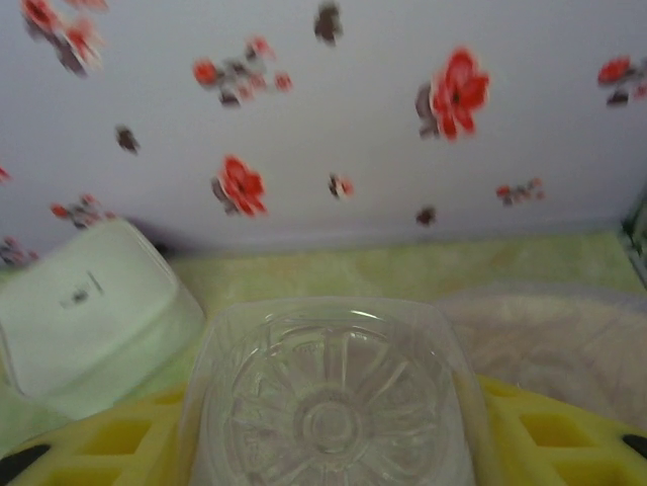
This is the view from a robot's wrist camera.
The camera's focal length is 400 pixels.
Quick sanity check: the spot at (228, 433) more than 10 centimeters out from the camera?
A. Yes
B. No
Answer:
B. No
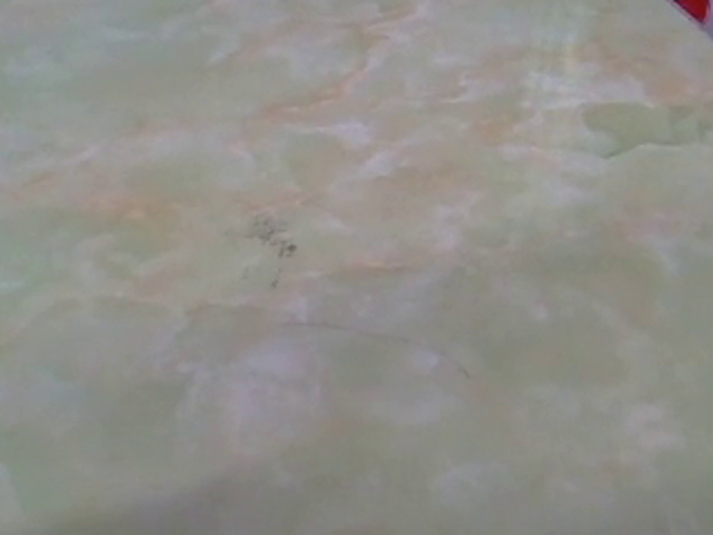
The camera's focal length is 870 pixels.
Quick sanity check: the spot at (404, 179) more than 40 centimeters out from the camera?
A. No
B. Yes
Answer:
A. No
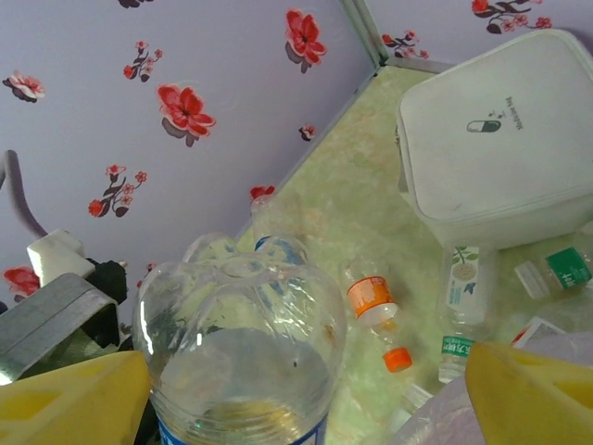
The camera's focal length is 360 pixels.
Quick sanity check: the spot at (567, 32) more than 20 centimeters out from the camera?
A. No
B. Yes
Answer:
B. Yes
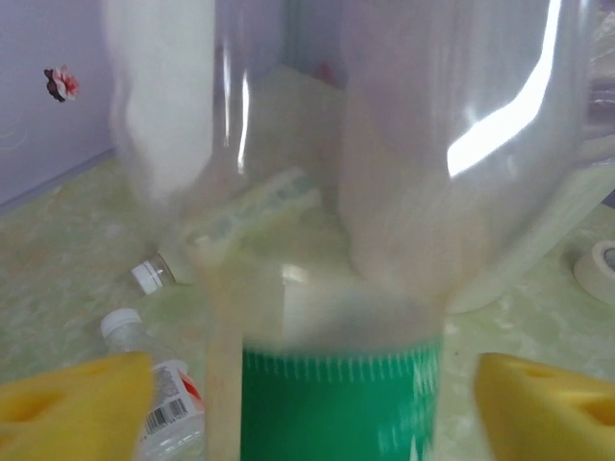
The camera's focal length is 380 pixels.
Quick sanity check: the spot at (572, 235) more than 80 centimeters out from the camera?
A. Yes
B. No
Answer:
B. No
